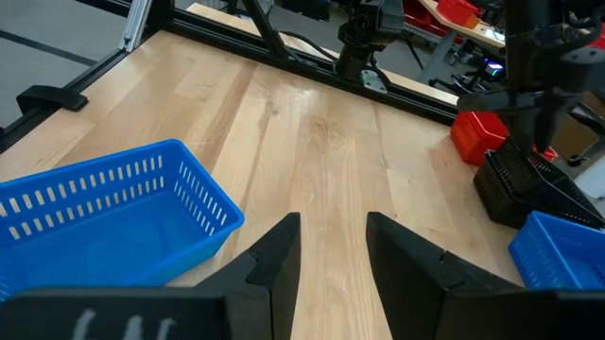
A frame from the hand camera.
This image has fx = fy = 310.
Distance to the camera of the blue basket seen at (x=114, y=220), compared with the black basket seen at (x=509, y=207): closer.
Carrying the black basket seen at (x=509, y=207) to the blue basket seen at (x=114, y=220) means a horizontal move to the left in the frame.
